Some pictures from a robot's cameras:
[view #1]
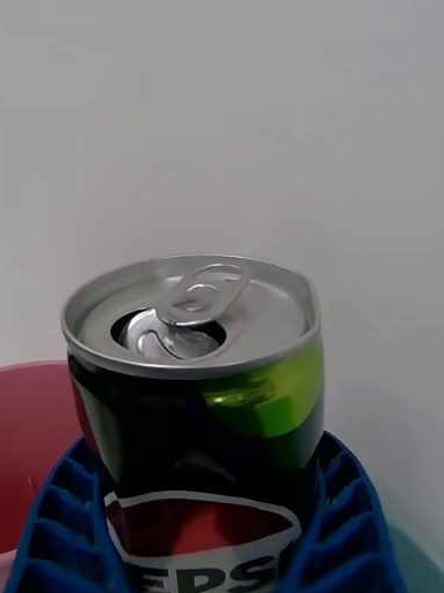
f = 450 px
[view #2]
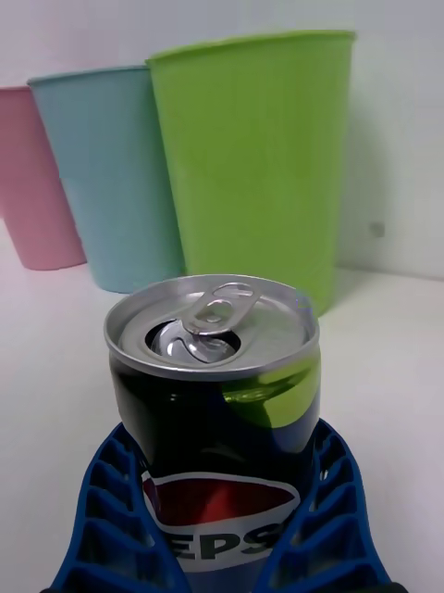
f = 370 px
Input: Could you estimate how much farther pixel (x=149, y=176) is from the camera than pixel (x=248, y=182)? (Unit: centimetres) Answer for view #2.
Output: 9.7
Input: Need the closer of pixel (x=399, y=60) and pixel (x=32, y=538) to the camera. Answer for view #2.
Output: pixel (x=32, y=538)
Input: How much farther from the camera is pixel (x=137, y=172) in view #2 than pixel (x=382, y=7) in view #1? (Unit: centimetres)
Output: 19.9
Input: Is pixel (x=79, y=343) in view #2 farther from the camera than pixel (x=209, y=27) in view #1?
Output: yes
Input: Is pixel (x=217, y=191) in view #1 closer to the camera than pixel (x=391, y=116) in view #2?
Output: yes
